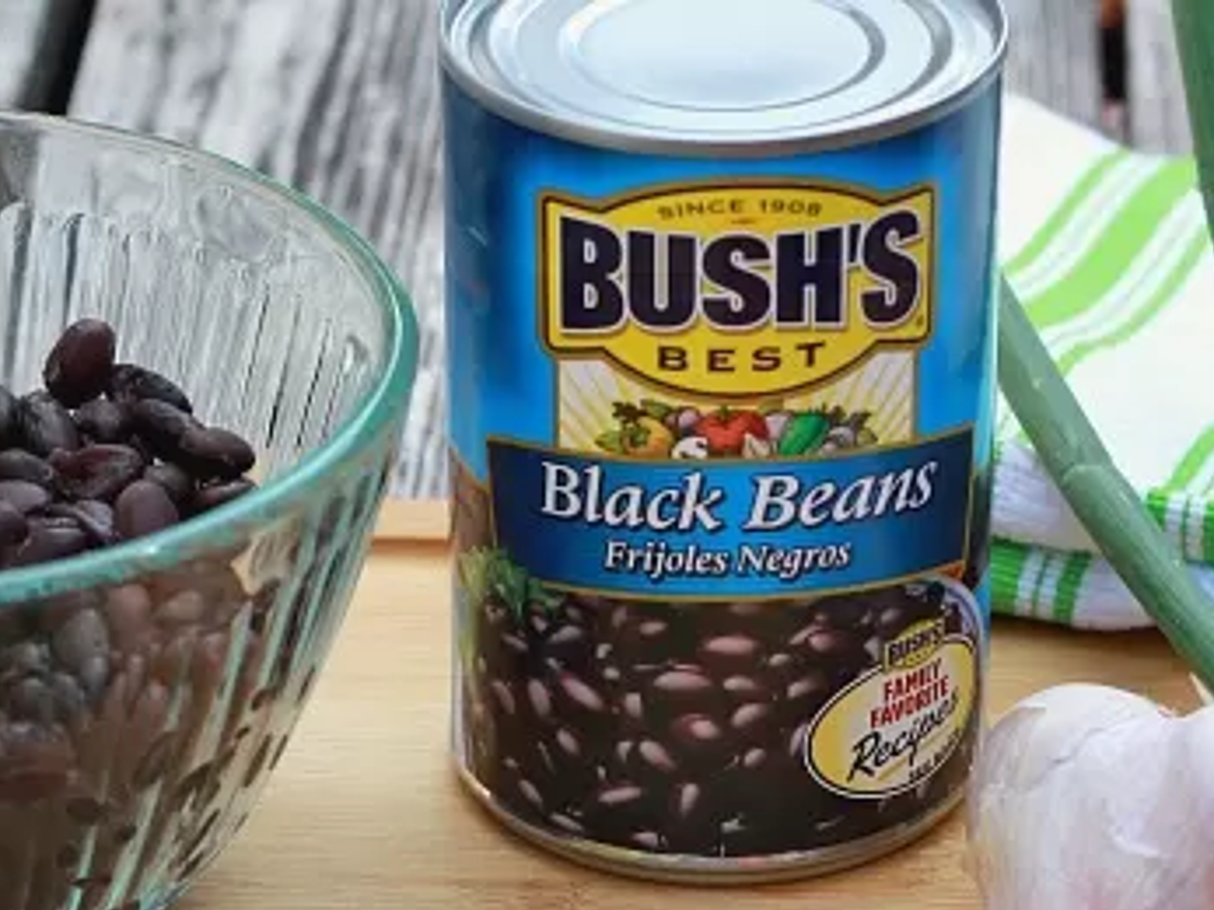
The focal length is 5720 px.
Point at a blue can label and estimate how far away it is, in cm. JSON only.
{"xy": [722, 488], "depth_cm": 78.2}
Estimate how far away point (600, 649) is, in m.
0.799
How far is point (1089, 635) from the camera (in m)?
0.899
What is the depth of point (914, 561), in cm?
79.9
